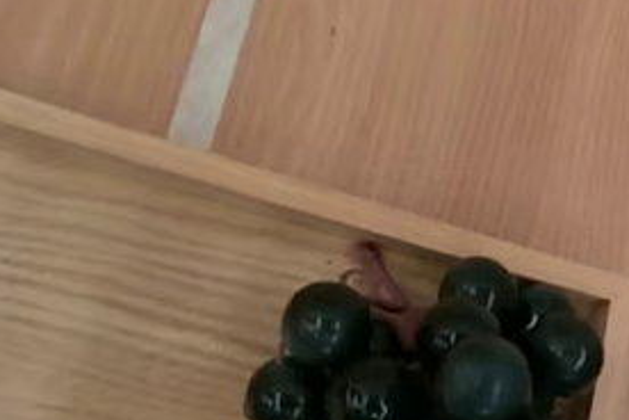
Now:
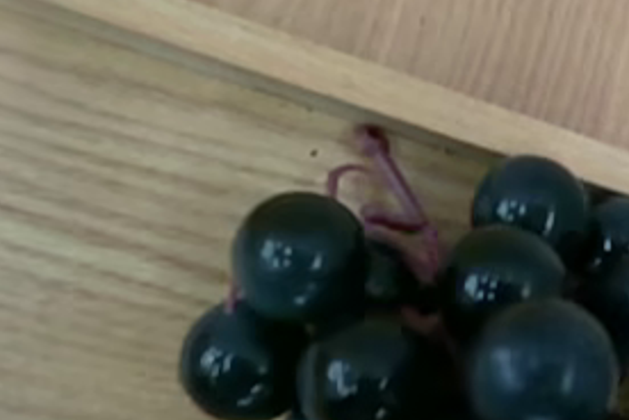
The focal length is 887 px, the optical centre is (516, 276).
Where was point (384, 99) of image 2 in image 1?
[376, 223]
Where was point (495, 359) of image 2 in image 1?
[453, 374]
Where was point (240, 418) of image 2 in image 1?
out of view
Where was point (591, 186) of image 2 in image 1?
[520, 276]
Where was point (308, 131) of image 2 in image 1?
[325, 248]
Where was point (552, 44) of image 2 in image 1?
[494, 183]
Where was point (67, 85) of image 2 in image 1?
[162, 222]
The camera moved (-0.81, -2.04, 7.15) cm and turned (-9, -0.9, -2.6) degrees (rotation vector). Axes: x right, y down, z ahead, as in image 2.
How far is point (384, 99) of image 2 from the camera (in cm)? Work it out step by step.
Same point in image 1: (376, 223)
Lens distortion: small
Corrected for the turn = (376, 223) rotated by (9, 0.9, 2.6) degrees = (393, 75)
Parallax in y = 75 − 99 = -24 px
Pixels from centre = 75 − 276 = -201 px
Depth = (focal length × move down − pixels from centre × move ahead) / parallax = (887 × (-2.04) − (-201) × 7.15) / (-24) = (-1809.48 − (-1437.15)) / (-24) = -372.33 / (-24) = 15.5 cm
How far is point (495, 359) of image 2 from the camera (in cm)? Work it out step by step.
Same point in image 1: (453, 374)
Lens distortion: small
Corrected for the turn = (453, 374) rotated by (9, 0.9, 2.6) degrees = (466, 232)
Parallax in y = 232 − 359 = -127 px
Pixels from centre = 232 − 276 = -44 px
Depth = (focal length × move down − pixels from centre × move ahead) / parallax = (887 × (-2.04) − (-44) × 7.15) / (-127) = (-1809.48 − (-314.6)) / (-127) = -1494.88 / (-127) = 11.8 cm
